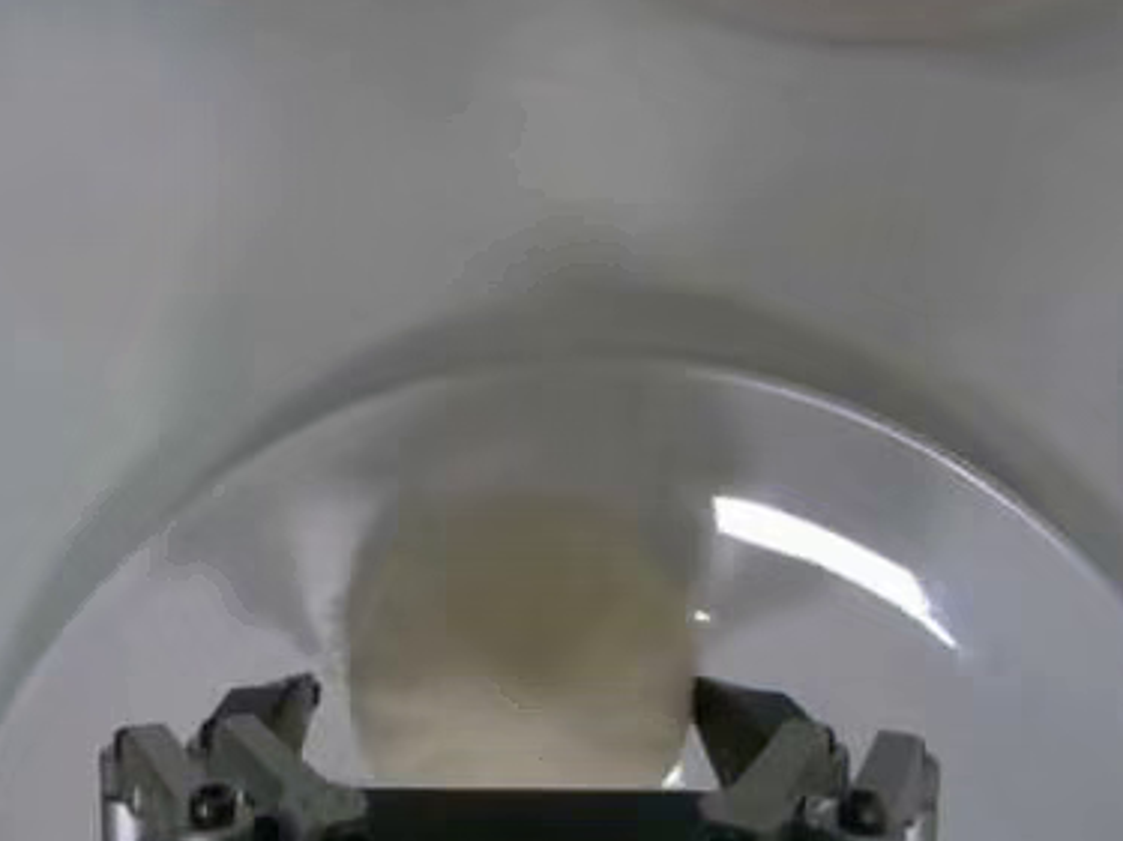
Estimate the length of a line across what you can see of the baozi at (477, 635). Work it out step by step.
Actual span ≈ 8.5 cm
Edges: (342, 635), (696, 635)
Span in pixels = 696 - 342 = 354 px
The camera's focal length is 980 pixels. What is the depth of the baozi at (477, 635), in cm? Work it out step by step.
Depth = focal length × actual span / span in pixels = 980 × 8.5 / 354 = 23.5 cm
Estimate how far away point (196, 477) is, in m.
0.249
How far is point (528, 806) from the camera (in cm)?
16.2
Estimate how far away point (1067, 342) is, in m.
0.248
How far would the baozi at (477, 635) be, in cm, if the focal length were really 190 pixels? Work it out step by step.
Depth = focal length × actual span / span in pixels = 190 × 8.5 / 354 = 4.6 cm
